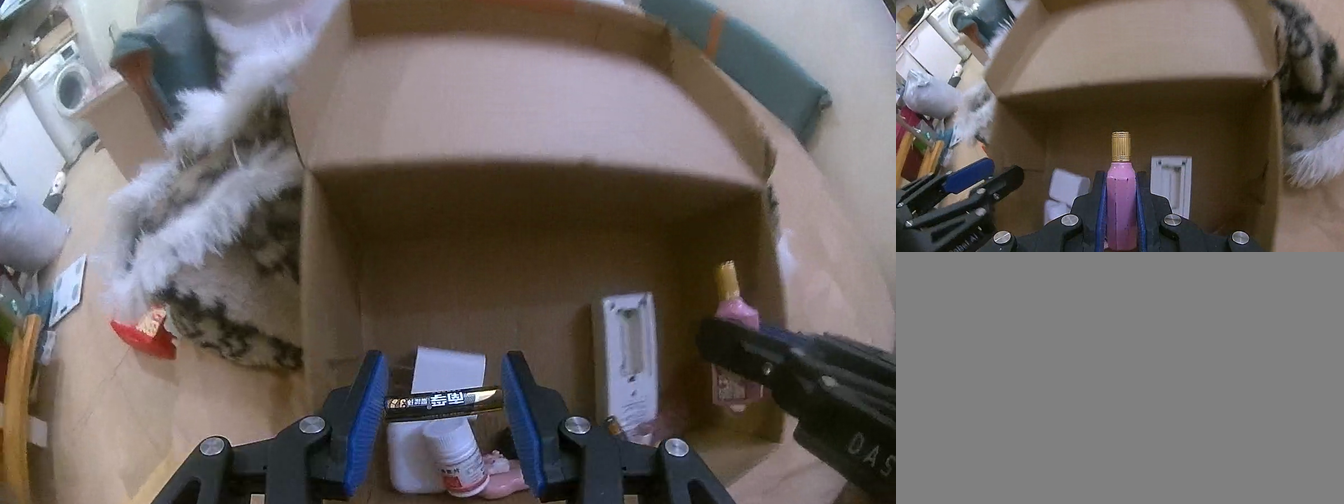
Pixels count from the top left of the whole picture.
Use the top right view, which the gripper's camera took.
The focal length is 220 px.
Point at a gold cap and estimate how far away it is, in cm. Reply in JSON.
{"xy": [1121, 147], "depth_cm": 11.7}
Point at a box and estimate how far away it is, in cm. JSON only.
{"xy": [1134, 46], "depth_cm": 19.1}
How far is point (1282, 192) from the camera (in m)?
0.208
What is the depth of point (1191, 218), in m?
0.221
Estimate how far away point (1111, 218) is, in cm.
10.5
